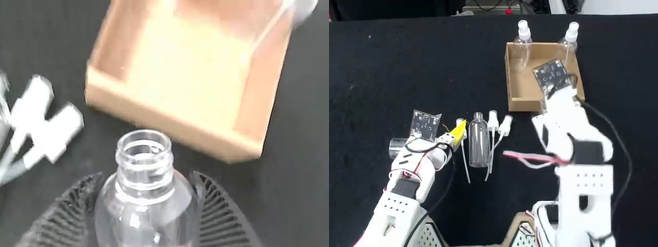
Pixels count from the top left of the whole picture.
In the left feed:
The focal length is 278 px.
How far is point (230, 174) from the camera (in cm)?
27.7
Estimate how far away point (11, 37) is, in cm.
25.0
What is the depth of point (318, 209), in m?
0.296
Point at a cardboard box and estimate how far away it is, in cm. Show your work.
Position in the image: (162, 120)
Edge pixels: (104, 19), (277, 83)
Apparent size = √((277 − 104)² + (83 − 19)²) = 184 px
Actual size ≈ 15.8 cm
Depth = focal length × actual size / apparent size = 278 × 15.8 / 184 = 23.9 cm
